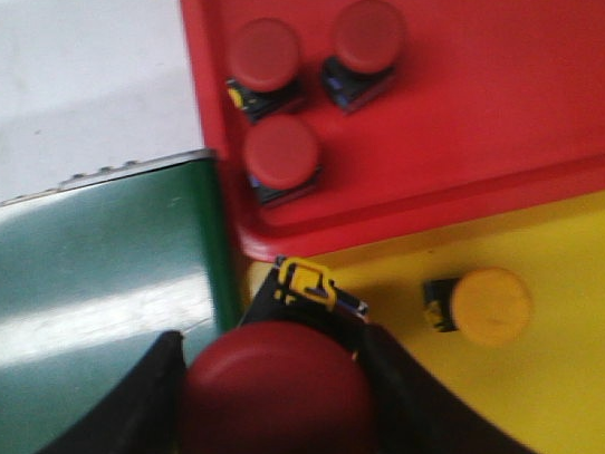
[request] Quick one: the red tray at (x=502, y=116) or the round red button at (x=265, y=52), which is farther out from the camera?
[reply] red tray
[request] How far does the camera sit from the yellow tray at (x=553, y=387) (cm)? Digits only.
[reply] 32.9
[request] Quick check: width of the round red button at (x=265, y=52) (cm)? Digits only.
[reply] 3.7
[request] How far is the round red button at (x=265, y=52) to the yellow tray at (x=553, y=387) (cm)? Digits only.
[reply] 25.6
